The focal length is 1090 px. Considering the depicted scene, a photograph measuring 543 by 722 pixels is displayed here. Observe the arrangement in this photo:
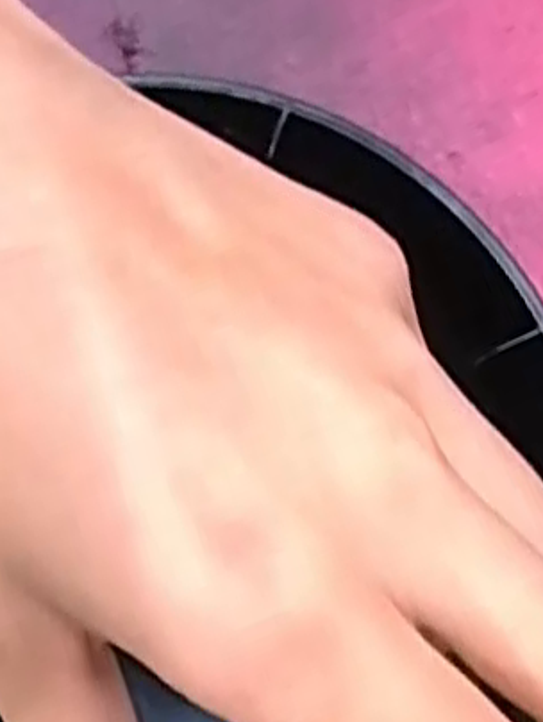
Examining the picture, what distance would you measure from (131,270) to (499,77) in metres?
0.12

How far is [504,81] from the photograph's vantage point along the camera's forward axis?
0.23m

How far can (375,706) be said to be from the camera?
0.453 ft

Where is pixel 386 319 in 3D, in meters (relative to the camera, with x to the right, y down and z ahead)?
(0.017, -0.006, 0.160)

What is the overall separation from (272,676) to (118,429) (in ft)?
0.11

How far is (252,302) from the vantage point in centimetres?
14.5

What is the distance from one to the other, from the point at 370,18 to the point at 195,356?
0.415 ft

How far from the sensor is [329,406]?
141mm

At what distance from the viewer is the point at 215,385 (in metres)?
0.14

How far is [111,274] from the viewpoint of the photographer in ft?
0.46

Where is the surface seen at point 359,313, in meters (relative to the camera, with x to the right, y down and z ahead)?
(0.012, -0.007, 0.156)

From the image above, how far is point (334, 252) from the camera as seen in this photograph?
16.1 centimetres

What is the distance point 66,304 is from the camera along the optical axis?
0.447 ft

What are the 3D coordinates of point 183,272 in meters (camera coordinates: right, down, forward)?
(-0.012, -0.012, 0.143)

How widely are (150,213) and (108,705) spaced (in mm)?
72

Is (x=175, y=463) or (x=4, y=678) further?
(x=4, y=678)

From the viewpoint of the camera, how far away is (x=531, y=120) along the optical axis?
0.23 metres

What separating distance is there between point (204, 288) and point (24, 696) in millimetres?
66

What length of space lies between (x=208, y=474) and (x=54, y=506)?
0.065 feet
